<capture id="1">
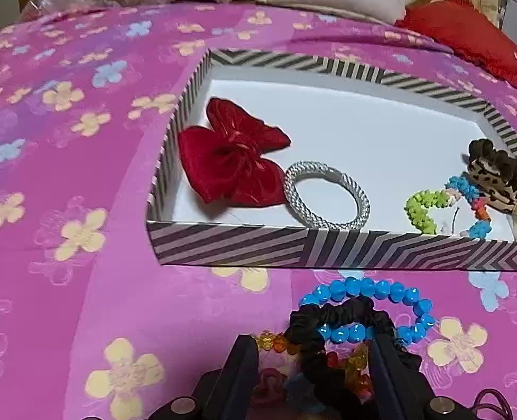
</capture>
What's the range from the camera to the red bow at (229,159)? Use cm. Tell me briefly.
Approximately 19.7 cm.
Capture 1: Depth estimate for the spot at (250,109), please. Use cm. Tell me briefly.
28.5 cm or so.
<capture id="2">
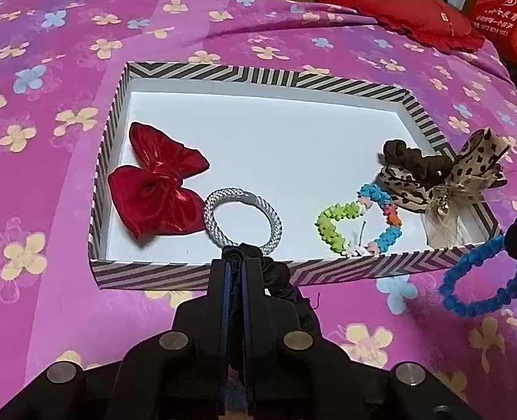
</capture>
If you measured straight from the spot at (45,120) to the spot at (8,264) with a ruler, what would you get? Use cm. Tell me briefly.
Approximately 16.0 cm.
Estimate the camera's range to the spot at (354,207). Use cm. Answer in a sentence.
The spot at (354,207) sits about 28.7 cm away.
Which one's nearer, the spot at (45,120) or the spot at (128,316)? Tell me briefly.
Closer: the spot at (128,316)
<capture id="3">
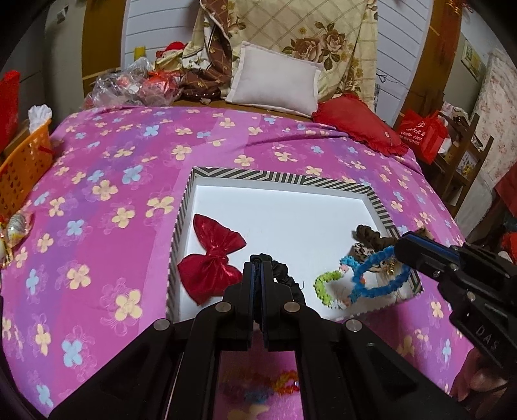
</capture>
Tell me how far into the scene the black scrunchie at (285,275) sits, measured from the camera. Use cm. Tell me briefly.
14.9 cm or so.
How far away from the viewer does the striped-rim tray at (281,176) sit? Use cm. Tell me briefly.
Somewhere near 31.3 cm.
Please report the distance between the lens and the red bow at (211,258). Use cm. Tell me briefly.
Approximately 20.4 cm.
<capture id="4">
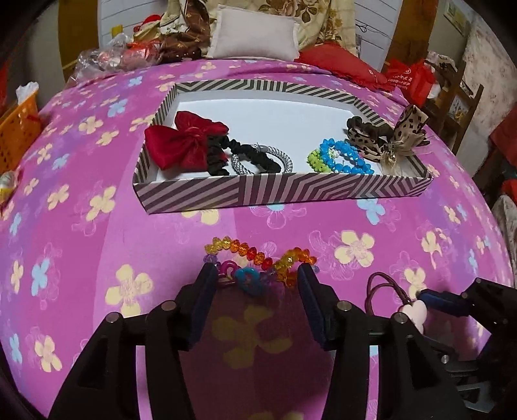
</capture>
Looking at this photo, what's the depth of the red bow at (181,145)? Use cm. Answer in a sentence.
The depth is 16.2 cm.
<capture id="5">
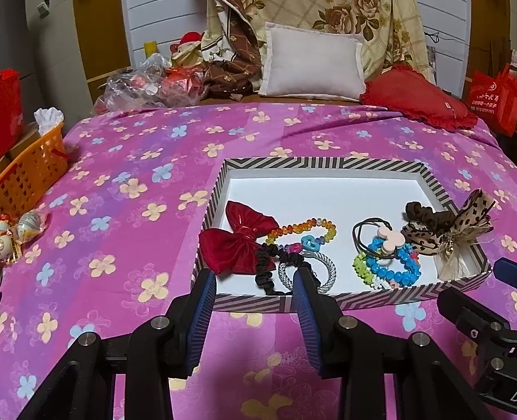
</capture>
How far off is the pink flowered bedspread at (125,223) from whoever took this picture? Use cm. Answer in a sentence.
I'd say 32.8 cm.
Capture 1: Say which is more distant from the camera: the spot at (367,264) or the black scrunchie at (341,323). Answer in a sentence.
That would be the spot at (367,264).
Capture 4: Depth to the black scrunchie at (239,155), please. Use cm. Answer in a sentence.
It's about 19.7 cm away.
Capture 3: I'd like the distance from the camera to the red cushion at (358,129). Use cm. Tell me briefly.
62.4 cm.
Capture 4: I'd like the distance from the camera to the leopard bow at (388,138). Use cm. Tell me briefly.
About 21.8 cm from the camera.
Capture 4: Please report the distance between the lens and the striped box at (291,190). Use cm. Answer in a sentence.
It's roughly 15.4 cm from the lens.
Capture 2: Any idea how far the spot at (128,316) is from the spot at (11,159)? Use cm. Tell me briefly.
Around 18.1 cm.
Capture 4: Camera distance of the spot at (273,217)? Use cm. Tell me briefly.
Maybe 16.2 cm.
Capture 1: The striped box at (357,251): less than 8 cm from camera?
No
